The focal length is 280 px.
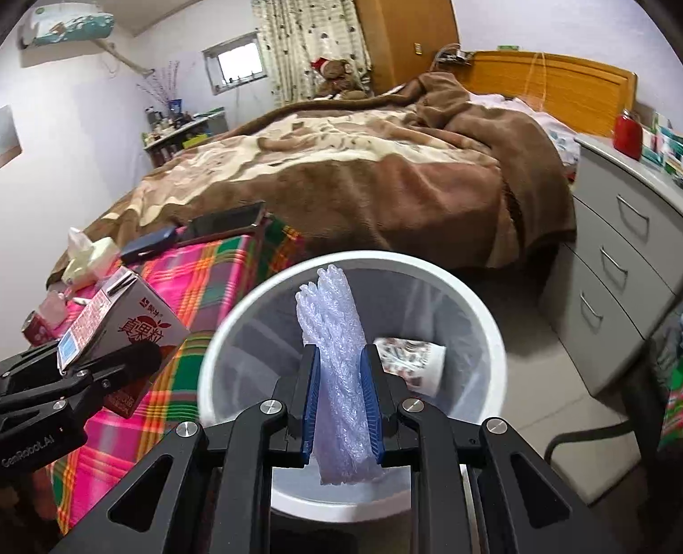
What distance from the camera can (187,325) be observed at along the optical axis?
0.847 feet

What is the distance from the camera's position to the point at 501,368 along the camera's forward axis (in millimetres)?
157

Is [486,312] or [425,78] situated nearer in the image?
[486,312]

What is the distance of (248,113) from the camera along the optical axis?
7.235 ft

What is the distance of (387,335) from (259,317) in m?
0.143

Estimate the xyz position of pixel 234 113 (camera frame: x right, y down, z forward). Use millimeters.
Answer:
(-1022, -1587, 2188)

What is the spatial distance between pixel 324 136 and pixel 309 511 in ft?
3.068

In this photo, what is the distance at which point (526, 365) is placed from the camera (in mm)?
616

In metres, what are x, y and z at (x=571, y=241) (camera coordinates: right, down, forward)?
(0.602, -0.100, 0.533)

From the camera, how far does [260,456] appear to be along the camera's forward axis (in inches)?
2.20

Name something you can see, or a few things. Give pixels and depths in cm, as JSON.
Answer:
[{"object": "bubble-wrap roll", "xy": [336, 347], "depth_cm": 12.2}, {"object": "wastebasket", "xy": [486, 321], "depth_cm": 19.0}]

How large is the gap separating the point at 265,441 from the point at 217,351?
178 millimetres

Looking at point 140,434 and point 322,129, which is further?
point 322,129

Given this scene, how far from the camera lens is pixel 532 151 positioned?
475 millimetres

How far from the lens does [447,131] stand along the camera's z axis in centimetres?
70.6

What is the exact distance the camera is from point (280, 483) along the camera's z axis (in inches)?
5.55

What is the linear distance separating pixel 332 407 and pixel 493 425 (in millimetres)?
64

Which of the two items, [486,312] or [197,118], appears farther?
[197,118]
